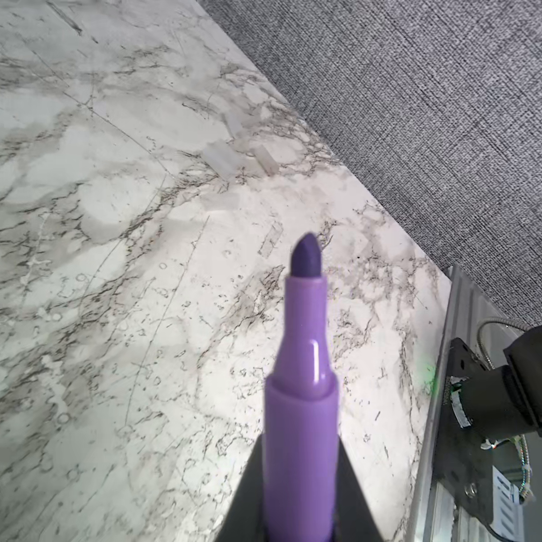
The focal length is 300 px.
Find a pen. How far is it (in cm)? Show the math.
Location: (304, 375)
Endpoints: (264, 387), (338, 387)
Apparent size = 338 - 264 = 74 px
Physical size: about 1.4 cm
Depth = focal length * physical size / apparent size = 300 * 1.4 / 74 = 5.7 cm
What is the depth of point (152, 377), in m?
0.192
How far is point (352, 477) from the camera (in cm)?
6.9
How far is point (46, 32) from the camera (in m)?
0.292
